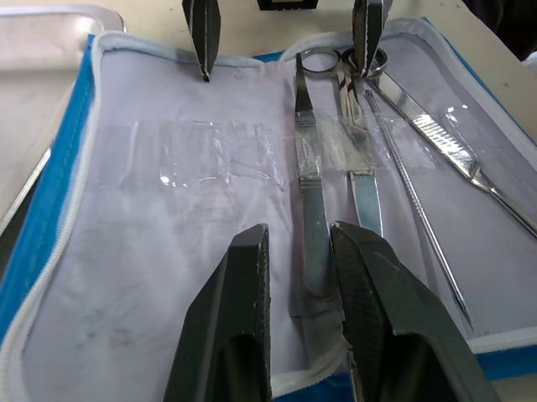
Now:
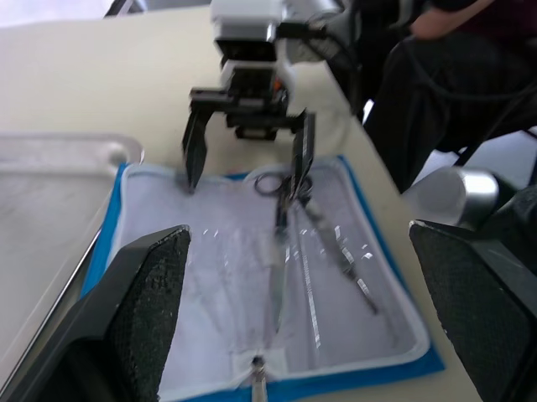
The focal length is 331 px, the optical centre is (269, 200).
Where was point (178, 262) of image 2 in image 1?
on the gripper
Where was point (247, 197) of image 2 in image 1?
[289, 81]
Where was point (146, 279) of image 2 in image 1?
on the gripper
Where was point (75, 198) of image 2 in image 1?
[35, 102]
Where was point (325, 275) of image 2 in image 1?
[438, 183]
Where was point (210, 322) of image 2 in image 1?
hidden
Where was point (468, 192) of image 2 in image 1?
out of view
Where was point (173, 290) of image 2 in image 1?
on the gripper
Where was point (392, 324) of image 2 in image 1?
out of view
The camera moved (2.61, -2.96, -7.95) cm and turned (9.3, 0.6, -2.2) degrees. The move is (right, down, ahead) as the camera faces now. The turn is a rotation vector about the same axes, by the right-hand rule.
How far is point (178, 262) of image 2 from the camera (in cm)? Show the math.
Same point in image 1: it moves with the camera, so can't triangulate
Estimated depth ≈ 8.9 cm
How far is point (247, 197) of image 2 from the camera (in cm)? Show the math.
Same point in image 1: (289, 81)
Lens distortion: small
Without the rotation = (289, 81) rotated by (-9.3, -0.6, 2.2) degrees = (288, 140)
Parallax in y = 140 - 197 = -57 px
Pixels from centre = 140 - 200 = -60 px
Depth = (focal length * move down - pixels from centre * move ahead) / parallax = (331 * (-2.96) - (-60) * (-7.95)) / (-57) = (-979.76 - 477) / (-57) = -1456.76 / (-57) = 25.6 cm
